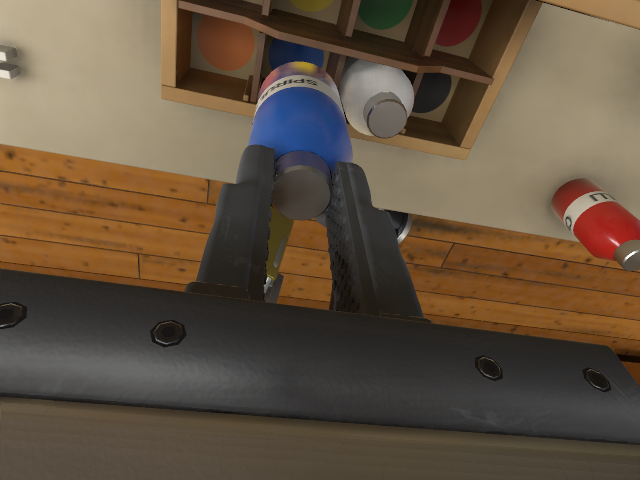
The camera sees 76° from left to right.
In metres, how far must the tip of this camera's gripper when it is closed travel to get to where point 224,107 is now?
0.138

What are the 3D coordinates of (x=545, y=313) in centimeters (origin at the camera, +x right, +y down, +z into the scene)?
(98.6, 32.1, 179.8)

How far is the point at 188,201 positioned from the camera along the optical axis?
1353 mm

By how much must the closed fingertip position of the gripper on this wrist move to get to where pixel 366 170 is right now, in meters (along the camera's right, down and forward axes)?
(0.047, -0.038, 0.206)

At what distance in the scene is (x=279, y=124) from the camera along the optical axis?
5.88 inches

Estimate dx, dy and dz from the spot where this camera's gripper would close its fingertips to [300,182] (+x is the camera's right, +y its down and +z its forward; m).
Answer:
(0.000, 0.003, -0.012)

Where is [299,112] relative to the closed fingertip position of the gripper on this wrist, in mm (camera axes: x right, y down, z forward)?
(0, -24, -1)

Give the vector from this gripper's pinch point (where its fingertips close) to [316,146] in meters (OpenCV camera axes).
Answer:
(0.006, -0.011, -0.004)

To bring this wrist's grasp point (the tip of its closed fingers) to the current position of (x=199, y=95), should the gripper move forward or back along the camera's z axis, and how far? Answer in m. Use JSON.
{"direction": "forward", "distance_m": 0.105}

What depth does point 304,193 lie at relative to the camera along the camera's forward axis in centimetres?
14.2

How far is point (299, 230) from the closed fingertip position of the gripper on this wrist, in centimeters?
130.1

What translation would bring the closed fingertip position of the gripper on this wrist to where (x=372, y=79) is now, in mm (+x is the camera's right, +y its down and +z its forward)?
(36, -67, 79)

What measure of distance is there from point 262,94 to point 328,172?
64mm

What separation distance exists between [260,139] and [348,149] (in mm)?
34

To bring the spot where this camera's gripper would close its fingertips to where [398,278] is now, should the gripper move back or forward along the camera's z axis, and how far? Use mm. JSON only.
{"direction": "back", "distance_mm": 50}

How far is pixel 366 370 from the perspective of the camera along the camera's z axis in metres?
0.061

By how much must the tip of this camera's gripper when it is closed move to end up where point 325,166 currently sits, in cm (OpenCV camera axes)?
(0.9, -0.3, -0.6)

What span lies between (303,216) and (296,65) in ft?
0.290

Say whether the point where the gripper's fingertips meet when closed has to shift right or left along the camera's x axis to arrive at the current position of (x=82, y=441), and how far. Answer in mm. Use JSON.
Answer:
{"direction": "left", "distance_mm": 18}

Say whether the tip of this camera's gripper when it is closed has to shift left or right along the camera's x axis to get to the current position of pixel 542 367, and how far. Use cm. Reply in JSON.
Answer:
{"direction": "right", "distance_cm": 4.5}
